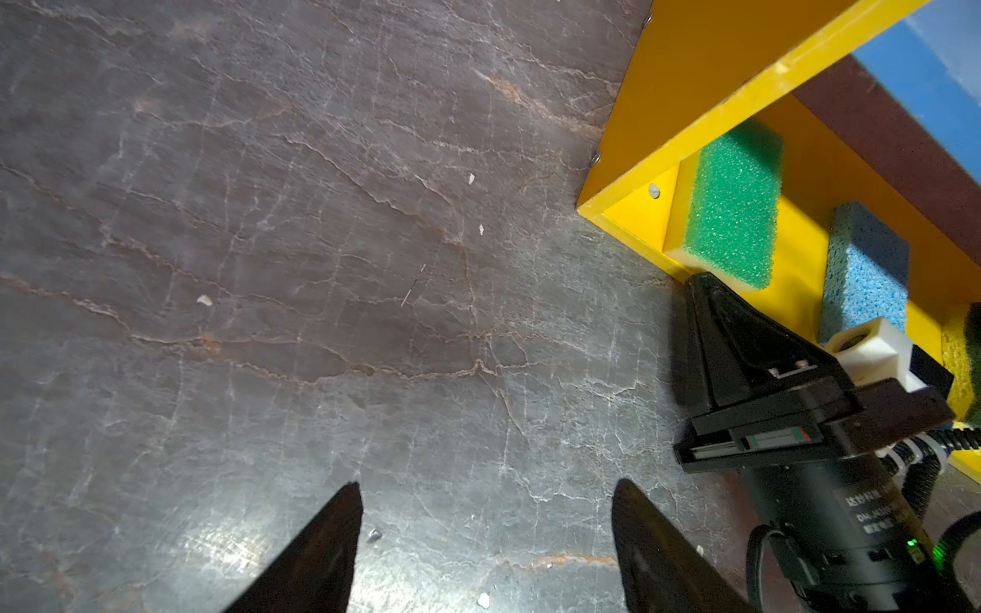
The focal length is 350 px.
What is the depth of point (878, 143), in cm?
34.9
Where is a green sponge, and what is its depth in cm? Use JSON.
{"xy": [720, 237], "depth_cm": 21.7}
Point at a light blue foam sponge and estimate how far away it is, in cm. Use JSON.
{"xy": [866, 277], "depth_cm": 27.0}
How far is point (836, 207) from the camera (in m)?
0.290
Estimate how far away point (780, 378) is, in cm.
17.1
